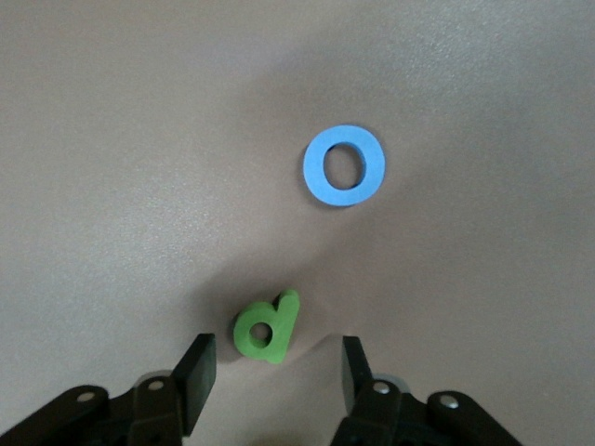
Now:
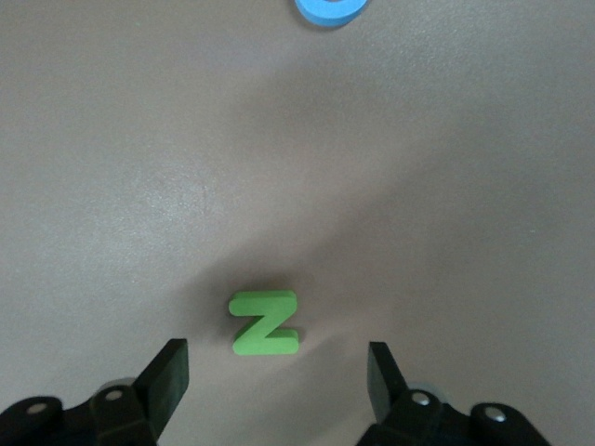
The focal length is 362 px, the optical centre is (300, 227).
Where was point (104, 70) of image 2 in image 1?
[115, 246]
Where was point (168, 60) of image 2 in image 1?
[178, 237]
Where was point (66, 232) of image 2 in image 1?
hidden
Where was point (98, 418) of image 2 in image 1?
on the gripper
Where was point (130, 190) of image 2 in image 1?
[139, 356]
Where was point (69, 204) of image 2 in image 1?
[78, 370]
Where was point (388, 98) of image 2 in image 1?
[397, 272]
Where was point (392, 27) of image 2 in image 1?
[403, 205]
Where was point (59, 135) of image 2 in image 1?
[69, 305]
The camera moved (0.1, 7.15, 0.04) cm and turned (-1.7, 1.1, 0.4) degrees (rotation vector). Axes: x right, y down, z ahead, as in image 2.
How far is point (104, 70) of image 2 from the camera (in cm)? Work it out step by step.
In image 1: (115, 246)
Lens distortion: small
With the camera's turn undone = (115, 246) rotated by (1.7, -1.1, -0.4) degrees = (106, 237)
Shift in y = 237 - 70 = 167 px
Pixels from centre = 237 - 227 = 10 px
Depth = (focal length * move down - pixels from centre * move ahead) / shift = (362 * 7.15 - 10 * 0.04) / 167 = (2588.3 - 0.4) / 167 = 2587.9 / 167 = 15.5 cm
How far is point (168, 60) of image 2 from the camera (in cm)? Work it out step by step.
In image 1: (178, 237)
Lens distortion: small
With the camera's turn undone = (178, 237) rotated by (1.7, -1.1, -0.4) degrees = (170, 227)
Shift in y = 227 - 60 = 167 px
Pixels from centre = 227 - 227 = 0 px
Depth = (focal length * move down - pixels from centre * move ahead) / shift = (362 * 7.15 - 0 * 0.04) / 167 = (2588.3 - 0) / 167 = 2588.3 / 167 = 15.5 cm
